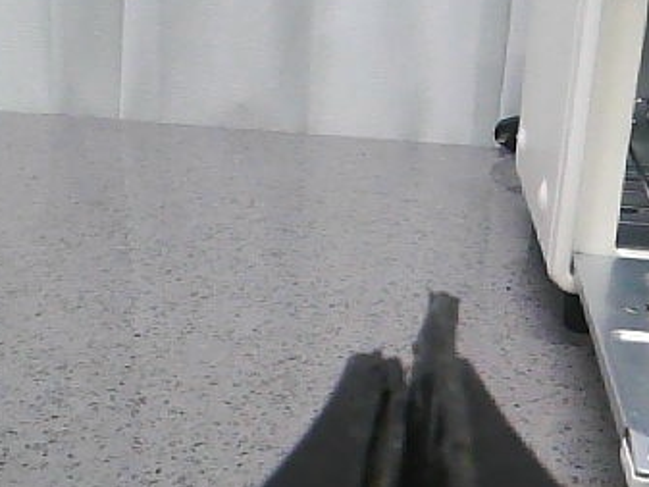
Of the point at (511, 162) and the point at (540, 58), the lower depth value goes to the point at (540, 58).
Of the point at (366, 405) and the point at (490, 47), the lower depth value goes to the point at (366, 405).
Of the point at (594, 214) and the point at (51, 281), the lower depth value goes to the point at (594, 214).
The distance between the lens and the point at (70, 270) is 18.9 inches.
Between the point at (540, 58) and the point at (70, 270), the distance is 10.5 inches.
